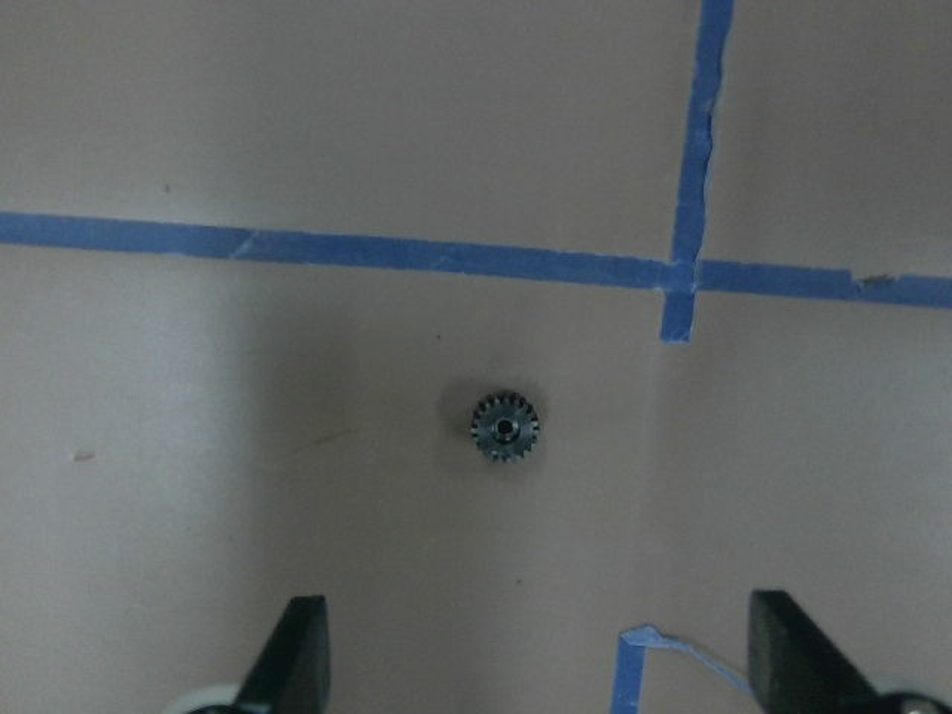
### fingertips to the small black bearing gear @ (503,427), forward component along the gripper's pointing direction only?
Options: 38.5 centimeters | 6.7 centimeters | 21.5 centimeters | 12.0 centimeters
6.7 centimeters

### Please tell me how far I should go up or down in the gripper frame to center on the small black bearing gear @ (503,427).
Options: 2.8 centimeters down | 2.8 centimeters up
2.8 centimeters up

